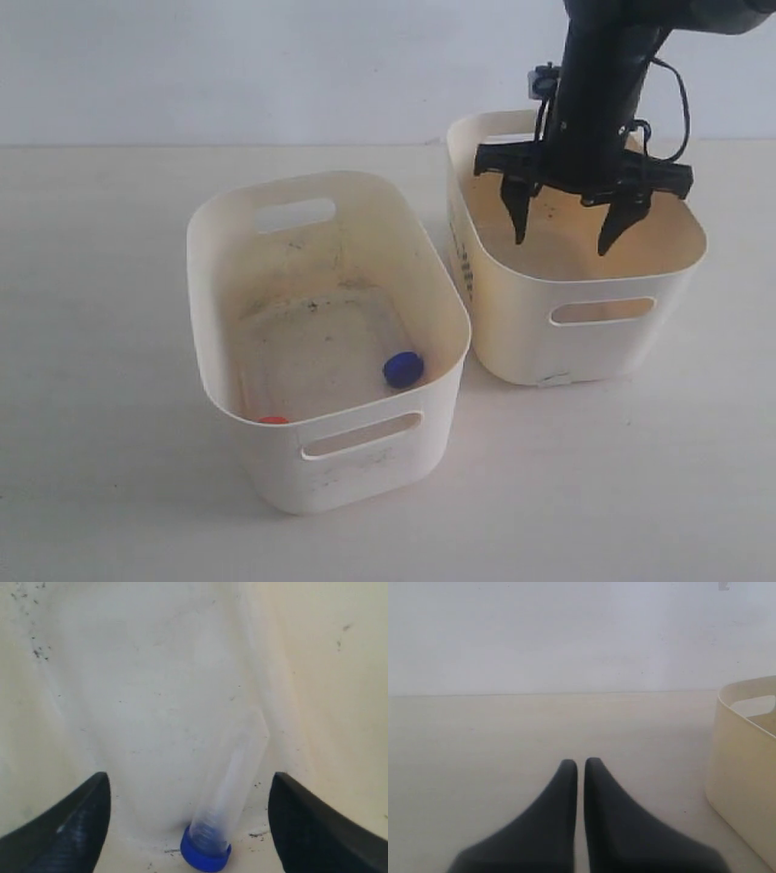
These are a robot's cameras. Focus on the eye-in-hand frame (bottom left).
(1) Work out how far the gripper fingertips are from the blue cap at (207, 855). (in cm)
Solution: 9.7 centimetres.
